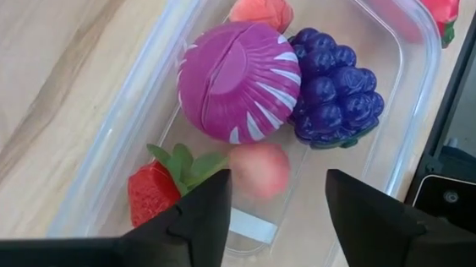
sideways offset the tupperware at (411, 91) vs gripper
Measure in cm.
10.5 cm right

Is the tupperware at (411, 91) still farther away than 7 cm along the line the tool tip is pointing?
yep

